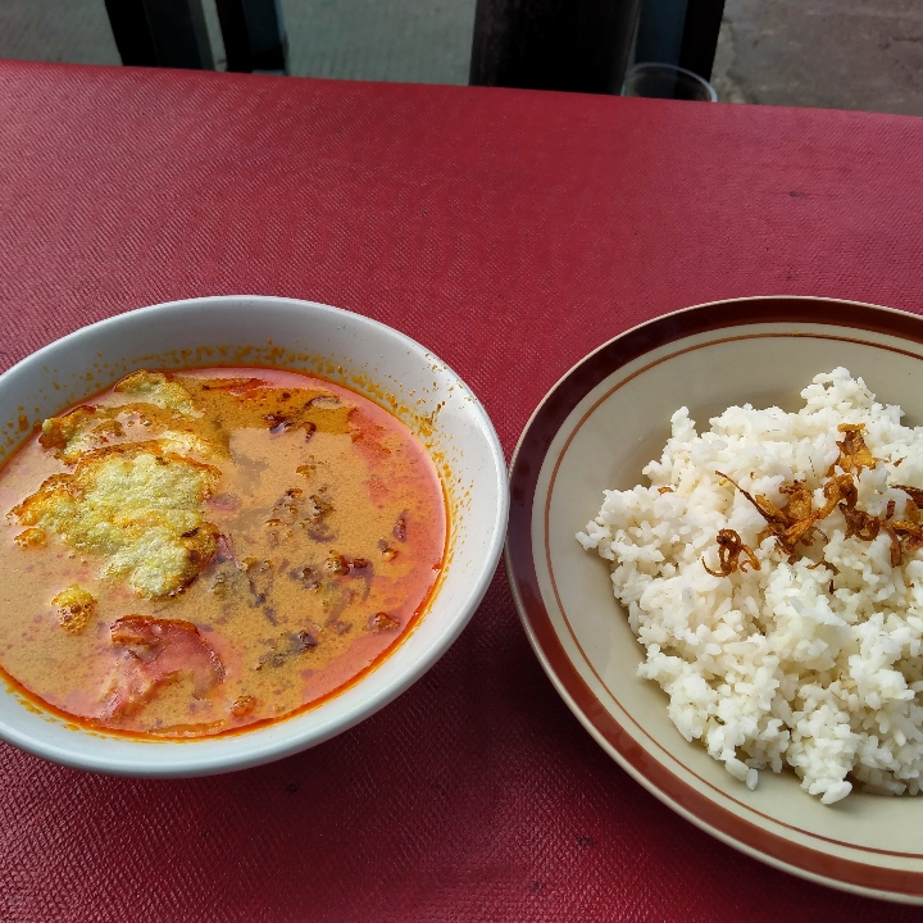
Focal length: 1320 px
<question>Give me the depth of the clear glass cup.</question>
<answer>around 1079 millimeters</answer>
